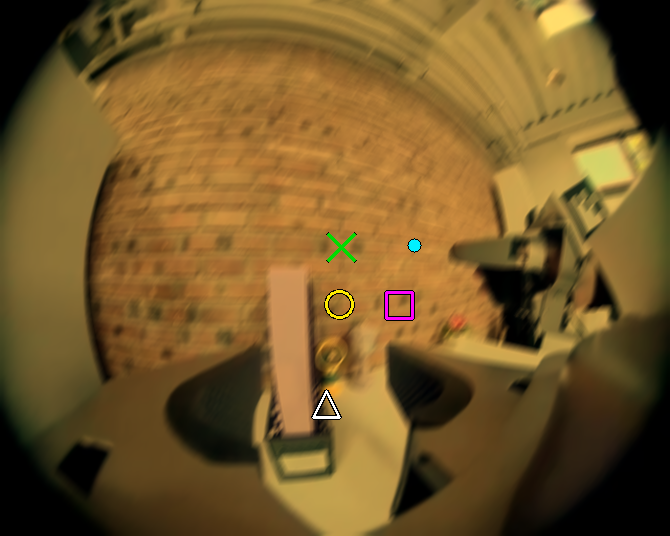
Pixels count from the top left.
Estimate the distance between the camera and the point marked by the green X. About 45.1 cm
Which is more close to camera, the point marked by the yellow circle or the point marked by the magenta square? The point marked by the yellow circle
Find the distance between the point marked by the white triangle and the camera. About 32.6 cm
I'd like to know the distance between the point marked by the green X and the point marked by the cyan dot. About 30.1 cm
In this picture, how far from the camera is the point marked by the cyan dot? About 55.7 cm
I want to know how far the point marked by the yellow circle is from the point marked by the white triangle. About 27.3 cm
